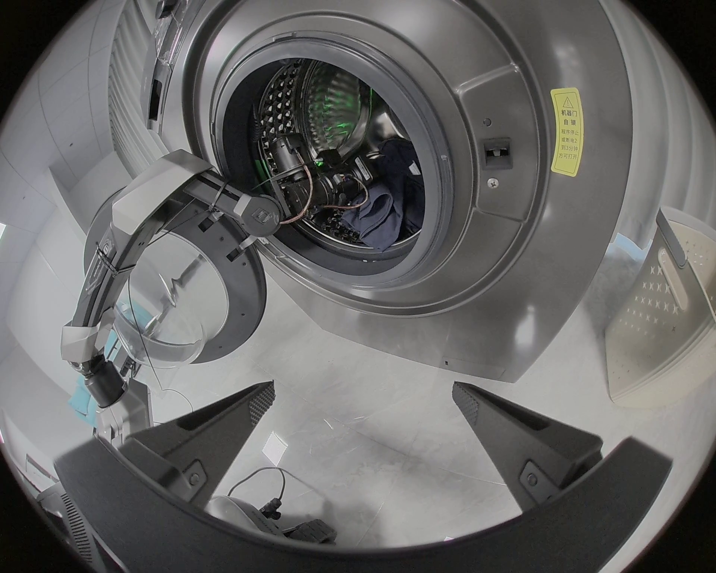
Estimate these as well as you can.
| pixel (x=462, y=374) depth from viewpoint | 16.0 in |
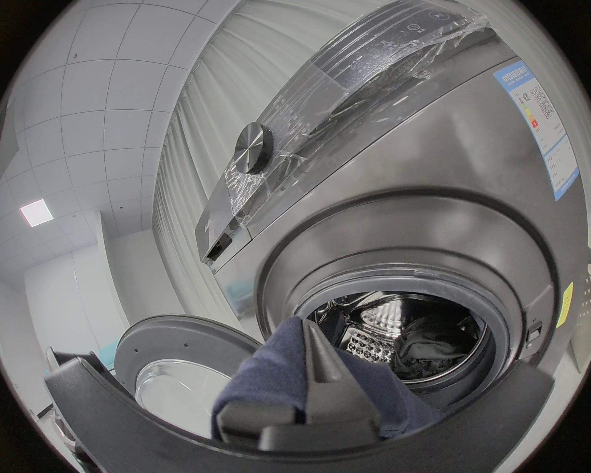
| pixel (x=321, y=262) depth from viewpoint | 6.9 in |
